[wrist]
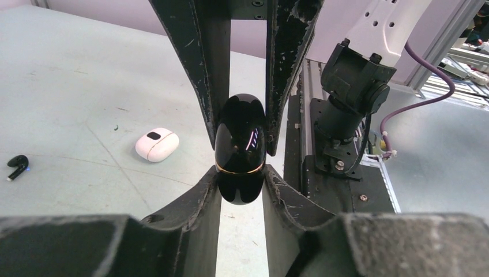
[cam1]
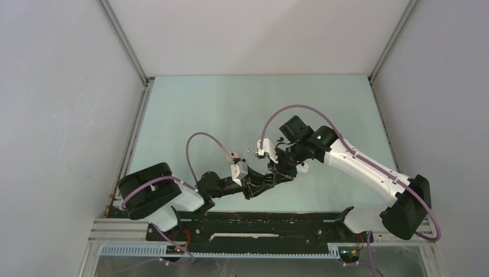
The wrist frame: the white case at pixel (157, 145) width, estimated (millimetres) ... 52
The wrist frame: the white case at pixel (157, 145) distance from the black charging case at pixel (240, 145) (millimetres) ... 238
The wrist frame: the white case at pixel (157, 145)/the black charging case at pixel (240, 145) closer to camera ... black charging case
